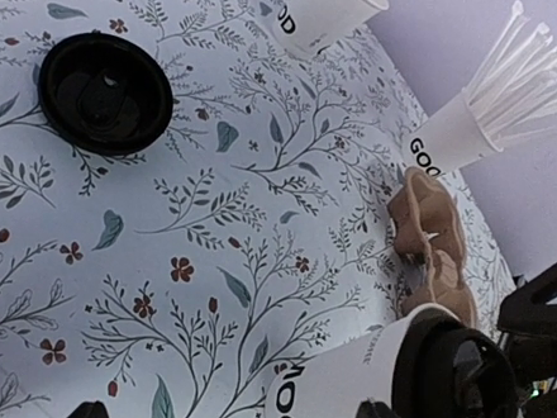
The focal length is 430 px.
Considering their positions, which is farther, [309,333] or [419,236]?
[419,236]

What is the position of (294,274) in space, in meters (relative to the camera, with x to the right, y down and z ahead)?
(0.012, 0.048, 0.315)

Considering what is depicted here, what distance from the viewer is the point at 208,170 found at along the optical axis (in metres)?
0.30

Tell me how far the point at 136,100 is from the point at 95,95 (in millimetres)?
31

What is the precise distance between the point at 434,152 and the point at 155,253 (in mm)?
374

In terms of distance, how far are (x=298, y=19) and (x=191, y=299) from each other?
0.32 meters

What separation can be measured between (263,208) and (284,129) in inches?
3.71

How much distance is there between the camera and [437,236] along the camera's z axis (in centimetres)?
45.1

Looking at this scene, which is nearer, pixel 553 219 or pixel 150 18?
pixel 150 18

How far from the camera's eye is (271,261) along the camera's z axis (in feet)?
1.00

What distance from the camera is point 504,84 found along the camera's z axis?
0.43 metres

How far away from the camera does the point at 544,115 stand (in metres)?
0.43

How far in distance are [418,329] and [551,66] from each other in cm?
41.7

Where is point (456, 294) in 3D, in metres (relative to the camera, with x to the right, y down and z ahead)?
(0.178, 0.084, 0.401)

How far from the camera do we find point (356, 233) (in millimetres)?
388

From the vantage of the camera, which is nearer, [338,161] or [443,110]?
[338,161]

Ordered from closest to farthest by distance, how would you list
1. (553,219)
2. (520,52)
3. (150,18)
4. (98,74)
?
1. (98,74)
2. (150,18)
3. (520,52)
4. (553,219)

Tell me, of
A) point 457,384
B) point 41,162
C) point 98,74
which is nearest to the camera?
point 457,384

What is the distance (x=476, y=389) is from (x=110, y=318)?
18.7 centimetres

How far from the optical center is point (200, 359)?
0.24m

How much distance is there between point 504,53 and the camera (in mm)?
426

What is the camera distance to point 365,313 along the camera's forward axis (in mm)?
351

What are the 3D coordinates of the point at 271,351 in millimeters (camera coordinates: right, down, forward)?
(-3, 93, 272)
